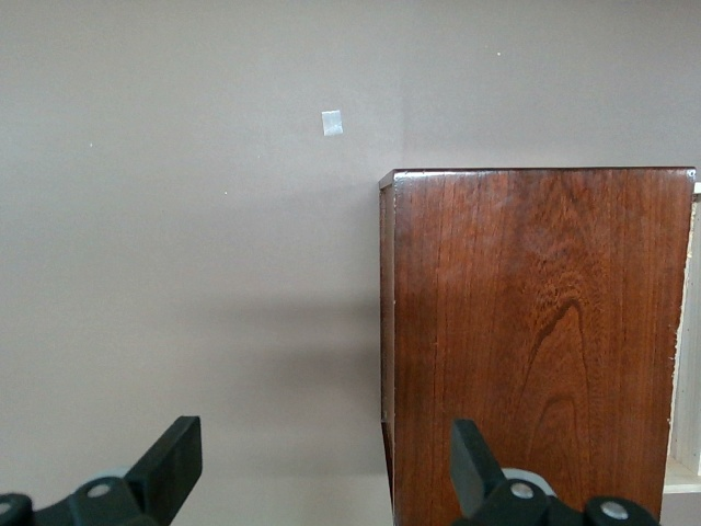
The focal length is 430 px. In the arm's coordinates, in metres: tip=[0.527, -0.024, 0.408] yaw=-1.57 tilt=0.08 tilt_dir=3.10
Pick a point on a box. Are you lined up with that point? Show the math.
Box: at (537, 341)
Where the gripper would land: (347, 261)
Error right in the picture ~ 0.172 m
Error up in the picture ~ -0.043 m
Picture right, in the arm's axes = (cos(yaw), sin(yaw)) = (cos(-1.57), sin(-1.57)) = (0.001, -1.000)
Picture up, in the arm's axes = (-sin(yaw), cos(yaw)) = (1.000, 0.001)
Move = error right * picture right + error up * picture up = 0.172 * (0.001, -1.000) + (-0.043) * (1.000, 0.001) = (-0.043, -0.172) m
New position = tip + move = (0.527, -0.024) + (-0.043, -0.172) = (0.484, -0.196) m
Length of the move = sqrt((-0.043)**2 + (-0.172)**2) = 0.177 m
Lined up (within 0.02 m)? 0.177 >= 0.02, so no
